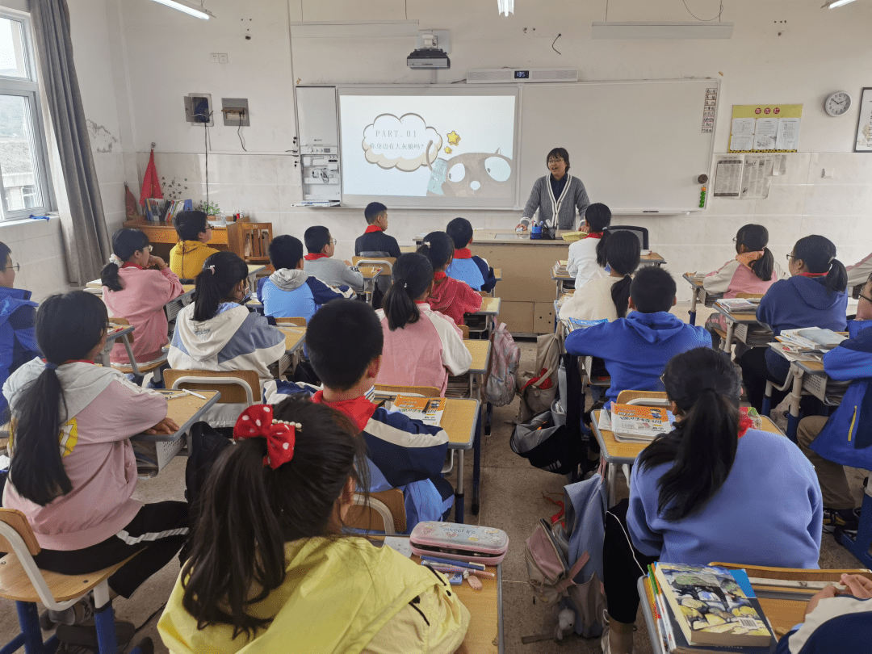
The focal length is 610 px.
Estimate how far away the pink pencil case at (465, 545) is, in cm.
135.5
